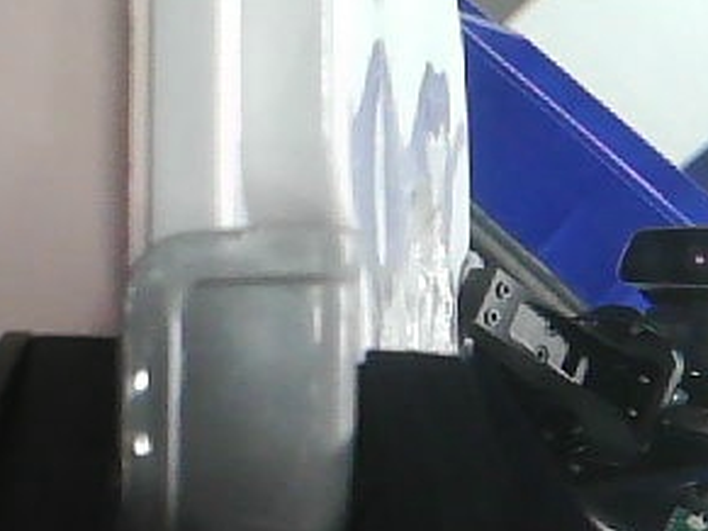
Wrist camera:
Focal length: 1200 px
Q: Please tell me whether pixel (208, 259) or pixel (10, 40) is farther from the camera.
A: Pixel (10, 40)
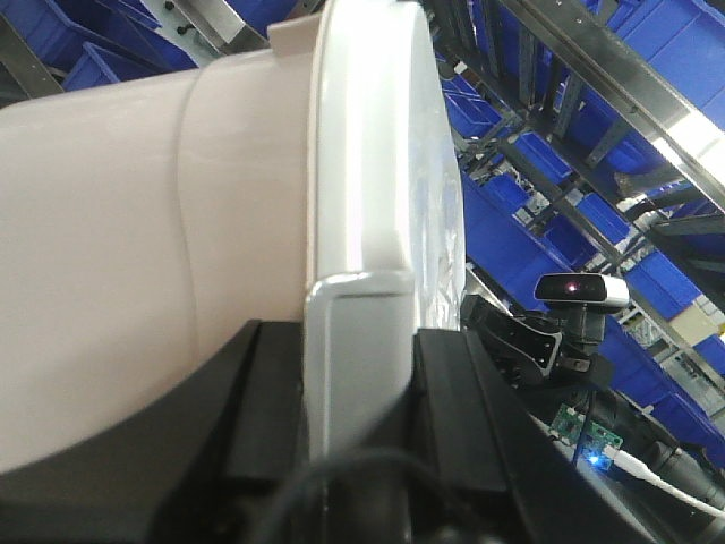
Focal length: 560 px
Q: Please tell me whether the white bin located at (136, 227) or pixel (204, 374) is farther from the camera.
A: The white bin located at (136, 227)
